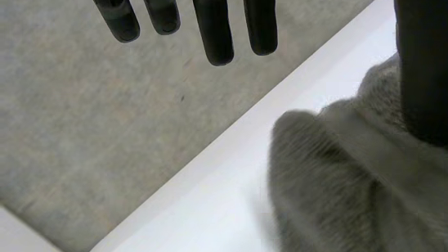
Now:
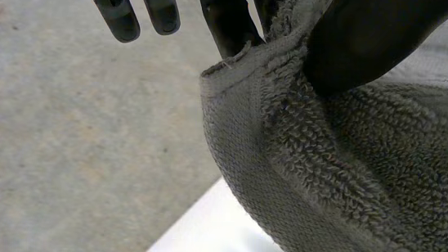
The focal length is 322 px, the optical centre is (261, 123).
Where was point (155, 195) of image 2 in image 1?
[174, 137]
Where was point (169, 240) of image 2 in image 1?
[182, 175]
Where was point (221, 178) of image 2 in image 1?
[231, 125]
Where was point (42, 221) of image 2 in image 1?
[86, 151]
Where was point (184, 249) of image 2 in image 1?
[188, 185]
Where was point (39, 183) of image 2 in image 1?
[81, 122]
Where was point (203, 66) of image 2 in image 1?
hidden
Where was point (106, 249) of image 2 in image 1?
[136, 177]
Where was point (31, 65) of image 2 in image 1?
[66, 21]
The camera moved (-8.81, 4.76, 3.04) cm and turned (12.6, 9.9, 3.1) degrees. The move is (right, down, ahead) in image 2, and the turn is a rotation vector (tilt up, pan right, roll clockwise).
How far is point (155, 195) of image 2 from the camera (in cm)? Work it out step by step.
Same point in image 1: (174, 137)
Lens distortion: small
Corrected for the turn = (174, 137) rotated by (-12.6, -9.9, -3.1) degrees = (109, 220)
Parallax in x = 109 - 155 = -46 px
Pixels from centre = 109 - 261 = -152 px
Depth = (focal length * move right - pixels from centre * move ahead) / parallax = (322 * (-8.81) - (-152) * 3.04) / (-46) = (-2836.82 - (-462.08)) / (-46) = -2374.74 / (-46) = 51.6 cm
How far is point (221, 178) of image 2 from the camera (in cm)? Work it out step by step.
Same point in image 1: (231, 125)
Lens distortion: small
Corrected for the turn = (231, 125) rotated by (-12.6, -9.9, -3.1) degrees = (174, 202)
Parallax in x = 174 - 221 = -47 px
Pixels from centre = 174 - 261 = -87 px
Depth = (focal length * move right - pixels from centre * move ahead) / parallax = (322 * (-8.81) - (-87) * 3.04) / (-47) = (-2836.82 - (-264.48)) / (-47) = -2572.34 / (-47) = 54.7 cm
